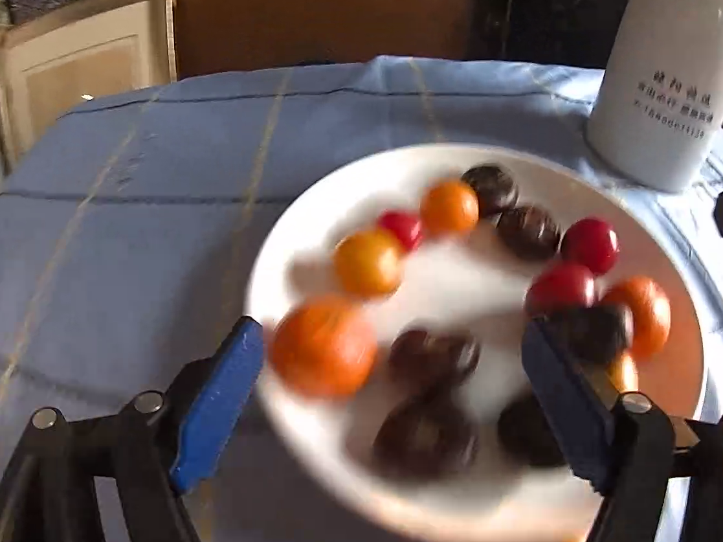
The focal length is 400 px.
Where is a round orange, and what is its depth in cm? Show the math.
Position in the image: (449, 210)
Endpoints: (420, 207), (478, 207)
Span in the image = 478 − 420 = 58 px
Real span ≈ 3.6 cm
Distance = focal length × real span / span in the image = 400 × 3.6 / 58 = 24.8 cm
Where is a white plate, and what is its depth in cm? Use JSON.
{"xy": [503, 508], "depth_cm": 13.1}
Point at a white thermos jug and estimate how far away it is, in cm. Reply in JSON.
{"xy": [683, 37], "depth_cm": 24.6}
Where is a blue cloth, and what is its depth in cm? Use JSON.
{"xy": [104, 271], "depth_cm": 22.1}
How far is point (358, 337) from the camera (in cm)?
16.3
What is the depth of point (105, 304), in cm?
20.3
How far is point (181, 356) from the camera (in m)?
0.189
